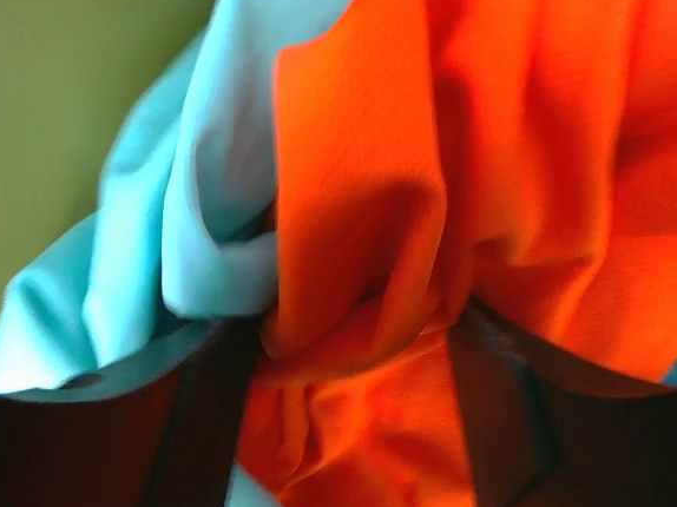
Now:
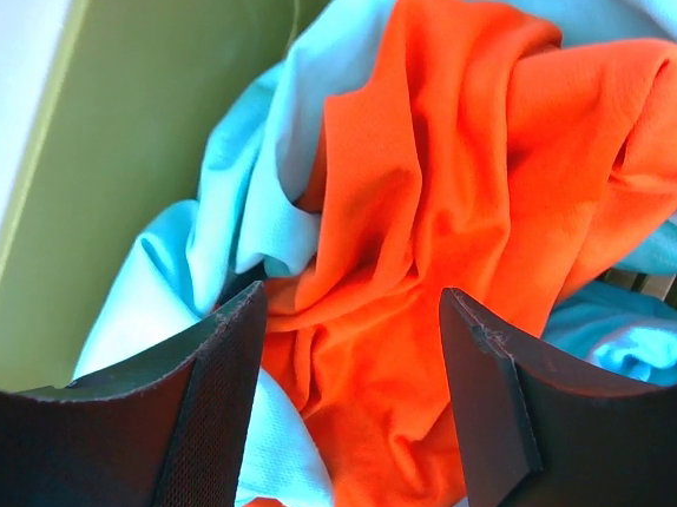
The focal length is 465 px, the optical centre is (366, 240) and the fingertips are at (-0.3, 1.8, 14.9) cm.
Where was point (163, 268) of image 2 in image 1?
[56, 318]
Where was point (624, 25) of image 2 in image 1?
out of view
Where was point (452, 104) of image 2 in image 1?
[517, 52]
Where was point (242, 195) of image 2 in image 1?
[157, 213]
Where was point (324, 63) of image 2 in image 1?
out of view
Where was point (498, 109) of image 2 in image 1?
[611, 57]
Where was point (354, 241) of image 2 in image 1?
[336, 282]
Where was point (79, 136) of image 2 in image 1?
out of view
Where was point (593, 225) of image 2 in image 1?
out of view
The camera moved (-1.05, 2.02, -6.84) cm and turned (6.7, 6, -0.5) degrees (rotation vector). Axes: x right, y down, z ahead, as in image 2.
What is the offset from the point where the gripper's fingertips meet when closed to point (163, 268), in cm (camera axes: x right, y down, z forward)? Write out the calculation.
Same point in image 1: (56, 318)
Lens distortion: small
With the camera's turn undone = (56, 318) rotated by (-6.7, -6, 0.5) degrees = (-31, 381)
Shift in x = -31 - 163 = -194 px
Pixels from centre = -31 - 366 = -397 px
Depth = (focal length * move right - pixels from centre * move ahead) / shift = (465 * (-1.05) - (-397) * (-6.84)) / (-194) = (-488.25 - 2715.48) / (-194) = -3203.73 / (-194) = 16.5 cm
Right of the camera = (x - centre x) * depth / focal length = (163 - 366) * 16.5 / 465 = -7.2 cm
Down from the camera = (y - centre y) * depth / focal length = (268 - 240) * 16.5 / 465 = 1.0 cm
From the fingertips = (right, down, depth) - fingertips = (-7.2, 1.0, 16.5) - (-0.3, 1.8, 14.9) = (-6.9, -0.8, 1.6) cm
Between the fingers? no
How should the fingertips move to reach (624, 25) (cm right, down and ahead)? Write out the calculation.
Same point in image 1: out of view, so can't triangulate
Depth by eye ~ 17.1 cm
Right of the camera = (x - centre x) * depth / focal length = (624 - 366) * 17.1 / 465 = 9.5 cm
Down from the camera = (y - centre y) * depth / focal length = (25 - 240) * 17.1 / 465 = -7.9 cm
From the fingertips = (right, down, depth) - fingertips = (9.5, -7.9, 17.1) - (-0.3, 1.8, 14.9) = (9.8, -9.7, 2.2) cm
Between the fingers? no
